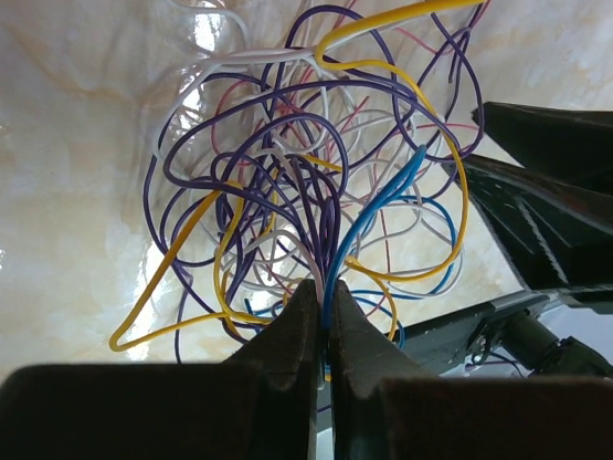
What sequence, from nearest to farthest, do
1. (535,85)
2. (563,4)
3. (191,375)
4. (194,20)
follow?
1. (191,375)
2. (194,20)
3. (563,4)
4. (535,85)

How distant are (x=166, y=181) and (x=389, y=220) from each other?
0.156 metres

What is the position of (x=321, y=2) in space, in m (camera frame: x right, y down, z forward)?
(0.006, -0.085, 0.162)

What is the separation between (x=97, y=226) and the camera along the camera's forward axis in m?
0.169

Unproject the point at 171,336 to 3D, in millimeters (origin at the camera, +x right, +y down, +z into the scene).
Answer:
(-73, 58, 234)

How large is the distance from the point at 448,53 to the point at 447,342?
38.4cm

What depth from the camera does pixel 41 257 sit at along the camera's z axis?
164 mm

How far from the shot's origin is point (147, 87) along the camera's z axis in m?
0.147

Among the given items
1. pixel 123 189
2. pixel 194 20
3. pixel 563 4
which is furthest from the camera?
pixel 563 4

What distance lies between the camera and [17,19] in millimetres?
117

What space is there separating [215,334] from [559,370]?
0.787 feet

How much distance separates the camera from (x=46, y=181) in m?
0.148

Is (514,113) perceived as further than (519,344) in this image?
No

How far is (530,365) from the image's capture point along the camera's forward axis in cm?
56.2

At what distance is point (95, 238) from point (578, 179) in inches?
8.74

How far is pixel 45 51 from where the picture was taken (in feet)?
0.411

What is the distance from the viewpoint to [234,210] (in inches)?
7.00

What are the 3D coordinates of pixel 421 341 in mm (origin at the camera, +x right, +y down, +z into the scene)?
(124, 120, 460)

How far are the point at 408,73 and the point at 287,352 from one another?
0.552ft

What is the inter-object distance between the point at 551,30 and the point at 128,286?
27.5 cm

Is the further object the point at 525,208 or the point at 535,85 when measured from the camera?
the point at 535,85

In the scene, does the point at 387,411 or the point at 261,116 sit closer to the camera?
the point at 387,411

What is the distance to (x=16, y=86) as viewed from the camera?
12.7cm
